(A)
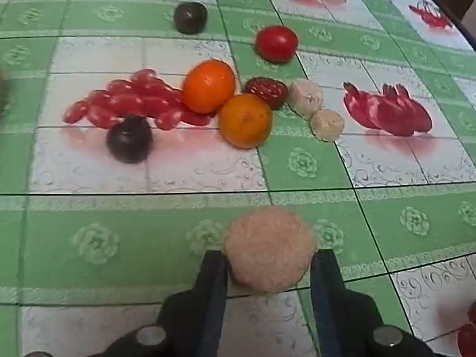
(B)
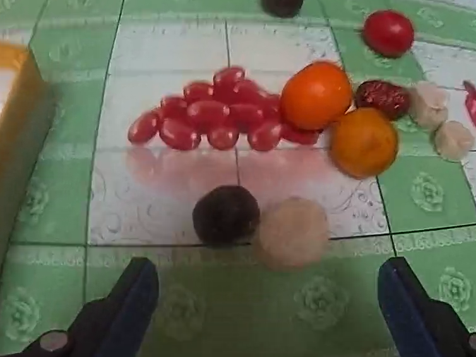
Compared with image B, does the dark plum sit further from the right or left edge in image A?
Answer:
right
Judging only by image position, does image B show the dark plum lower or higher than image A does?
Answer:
lower
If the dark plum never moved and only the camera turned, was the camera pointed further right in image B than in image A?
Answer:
no
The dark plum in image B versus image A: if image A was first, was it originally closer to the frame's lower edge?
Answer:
no
